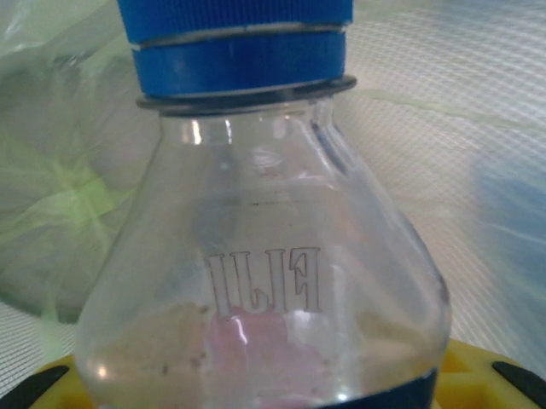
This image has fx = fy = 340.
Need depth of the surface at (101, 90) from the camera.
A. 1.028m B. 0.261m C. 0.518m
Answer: B.
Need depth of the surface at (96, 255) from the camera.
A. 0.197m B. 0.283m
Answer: B.
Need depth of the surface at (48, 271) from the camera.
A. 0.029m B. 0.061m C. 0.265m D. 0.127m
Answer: C.
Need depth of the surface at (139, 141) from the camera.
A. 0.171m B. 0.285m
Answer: B.
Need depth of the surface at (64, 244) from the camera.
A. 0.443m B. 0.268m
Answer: B.
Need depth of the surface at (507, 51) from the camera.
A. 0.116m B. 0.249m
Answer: B.
